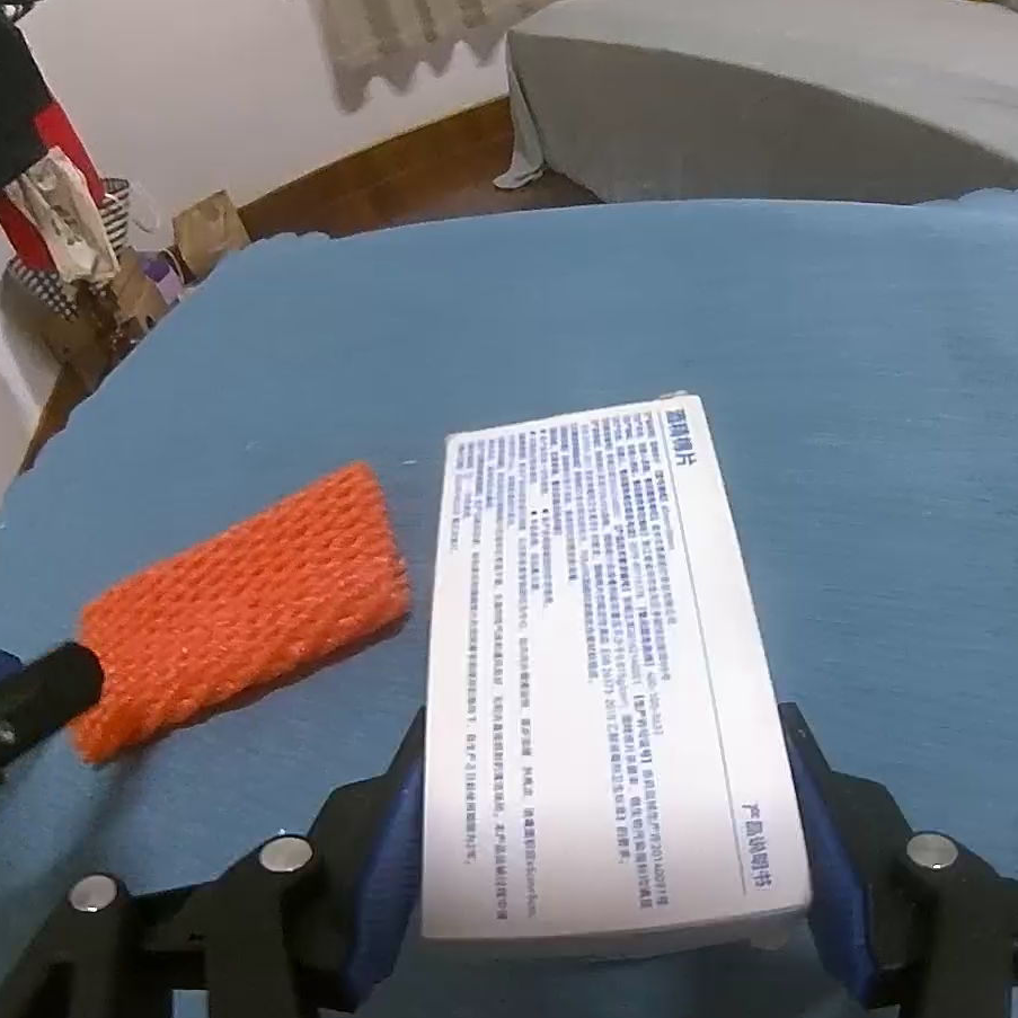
The width across the white box at (608, 675) works out to 5.4 cm.
